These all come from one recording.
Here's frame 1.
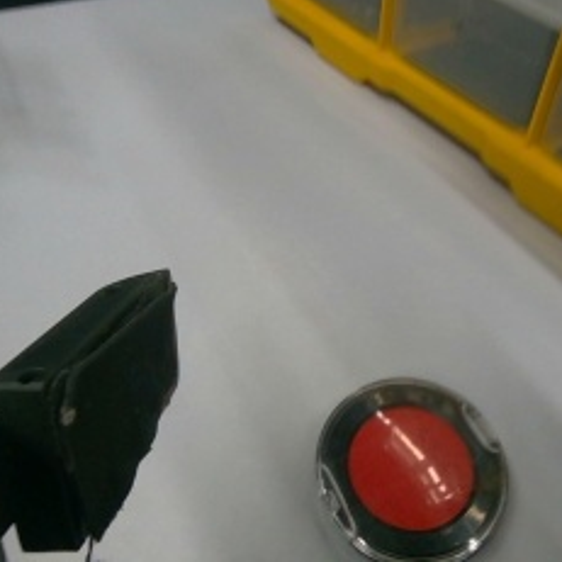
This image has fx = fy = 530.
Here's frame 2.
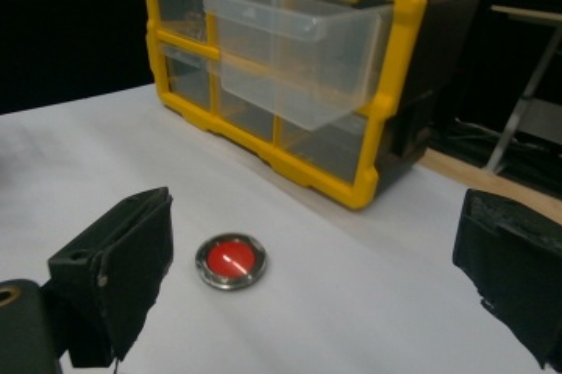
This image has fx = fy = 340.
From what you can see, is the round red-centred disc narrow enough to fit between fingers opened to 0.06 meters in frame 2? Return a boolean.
true
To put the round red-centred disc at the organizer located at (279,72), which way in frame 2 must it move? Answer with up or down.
up
